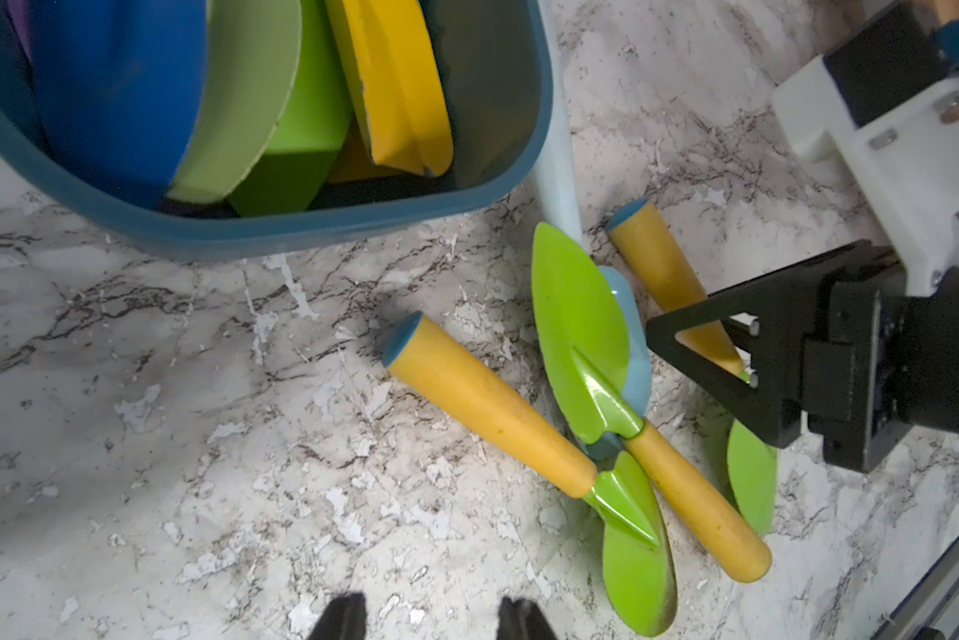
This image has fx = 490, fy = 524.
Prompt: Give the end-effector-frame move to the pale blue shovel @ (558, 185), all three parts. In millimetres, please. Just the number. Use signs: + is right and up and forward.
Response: [+63, +44, +183]

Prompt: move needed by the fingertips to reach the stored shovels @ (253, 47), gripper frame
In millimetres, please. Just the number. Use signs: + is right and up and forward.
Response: [-50, +95, +97]

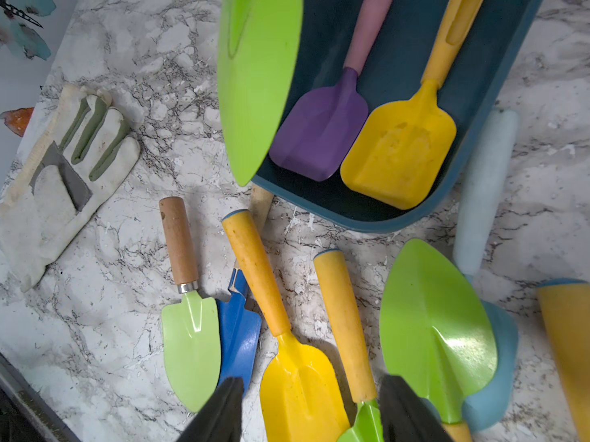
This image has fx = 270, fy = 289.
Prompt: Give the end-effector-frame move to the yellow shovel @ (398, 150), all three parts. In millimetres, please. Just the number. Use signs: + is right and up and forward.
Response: [+73, +51, +163]

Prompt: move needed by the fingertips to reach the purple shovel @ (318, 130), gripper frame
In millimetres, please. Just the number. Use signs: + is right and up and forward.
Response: [+10, +61, +199]

